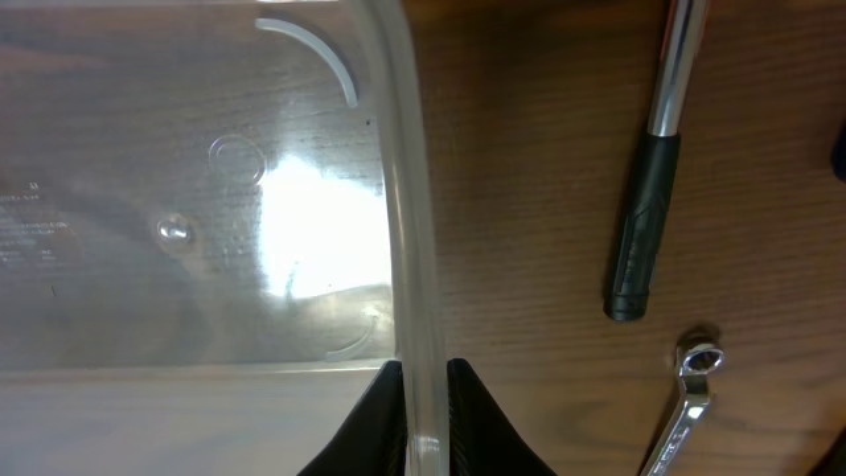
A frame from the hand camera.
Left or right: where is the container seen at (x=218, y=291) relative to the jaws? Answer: Pretty sure it's left.
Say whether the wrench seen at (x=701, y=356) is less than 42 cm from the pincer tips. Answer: Yes.
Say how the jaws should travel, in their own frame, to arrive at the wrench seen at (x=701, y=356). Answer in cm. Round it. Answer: Using the gripper's own axes, the move from the fingertips to the wrench seen at (x=701, y=356) is 13 cm to the right, 6 cm down and 9 cm forward.
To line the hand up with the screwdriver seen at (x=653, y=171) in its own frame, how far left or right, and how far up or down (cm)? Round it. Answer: Move 8 cm to the right and 3 cm up.
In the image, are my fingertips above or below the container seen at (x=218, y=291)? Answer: In the image, the fingertips are below the container seen at (x=218, y=291).
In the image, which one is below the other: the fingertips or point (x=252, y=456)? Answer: Point (x=252, y=456) appears below the fingertips in the image.
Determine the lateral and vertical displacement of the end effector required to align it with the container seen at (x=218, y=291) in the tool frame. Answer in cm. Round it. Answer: The alignment correction needed for the container seen at (x=218, y=291) in the gripper's frame is 9 cm to the left and 3 cm down.
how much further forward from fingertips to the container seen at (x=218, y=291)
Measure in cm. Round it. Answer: 8 cm along the approach axis.
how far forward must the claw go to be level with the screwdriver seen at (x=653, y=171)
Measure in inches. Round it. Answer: Roughly 3 in ahead of the tips.
